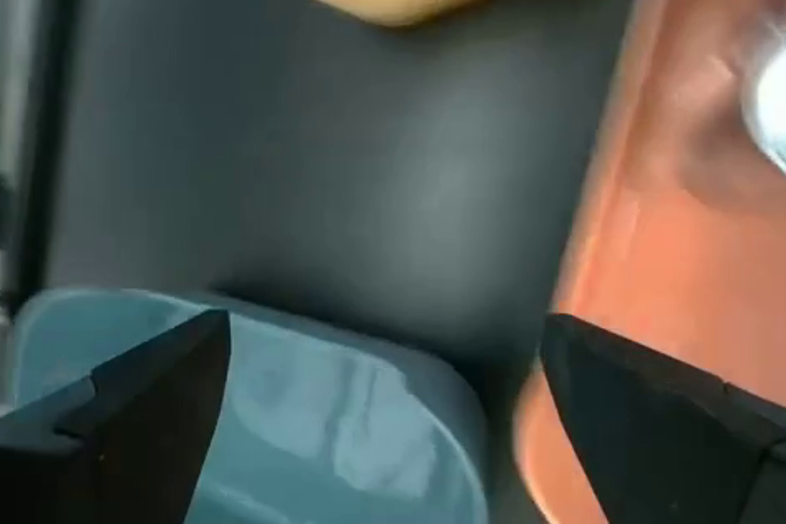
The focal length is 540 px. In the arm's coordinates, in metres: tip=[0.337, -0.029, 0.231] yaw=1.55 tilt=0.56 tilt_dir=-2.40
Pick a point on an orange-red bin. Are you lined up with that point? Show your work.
Orange-red bin: pixel (649, 193)
Spot straight below the gripper: (510, 294)
Error right in the picture ≈ 0.074 m
Error up in the picture ≈ 0.056 m
Picture right, in the arm's axes = (cos(yaw), sin(yaw)) = (cos(1.55), sin(1.55)) = (0.021, 1.000)
Picture up, in the arm's axes = (-sin(yaw), cos(yaw)) = (-1.000, 0.021)
Move = error right × picture right + error up × picture up = 0.074 × (0.021, 1.000) + 0.056 × (-1.000, 0.021) = (-0.054, 0.075) m
Target = tip + move = (0.337, -0.029) + (-0.054, 0.075) = (0.283, 0.046) m
Length of the move = √((-0.054)² + 0.075²) = 0.092 m
Lined up (within 0.02 m)? 0.092 ≥ 0.02, so no
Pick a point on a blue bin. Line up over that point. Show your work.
Blue bin: pixel (299, 425)
Spot straight below the gripper: (510, 294)
Error right in the picture ≈ -0.147 m
Error up in the picture ≈ -0.096 m
Picture right, in the arm's axes = (cos(yaw), sin(yaw)) = (cos(1.55), sin(1.55)) = (0.021, 1.000)
Picture up, in the arm's axes = (-sin(yaw), cos(yaw)) = (-1.000, 0.021)
Move = error right × picture right + error up × picture up = -0.147 × (0.021, 1.000) + (-0.096) × (-1.000, 0.021) = (0.093, -0.149) m
Target = tip + move = (0.337, -0.029) + (0.093, -0.149) = (0.430, -0.178) m
Length of the move = √(0.093² + (-0.149)²) = 0.176 m
Lined up already (within 0.02 m)? 0.176 ≥ 0.02, so no
